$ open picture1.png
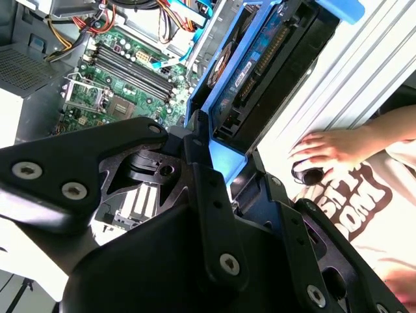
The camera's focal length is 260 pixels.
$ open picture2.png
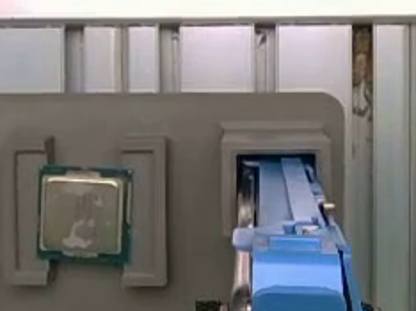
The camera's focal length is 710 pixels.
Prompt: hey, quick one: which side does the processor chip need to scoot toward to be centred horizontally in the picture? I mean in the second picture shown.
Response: right

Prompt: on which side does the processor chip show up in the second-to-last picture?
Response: left

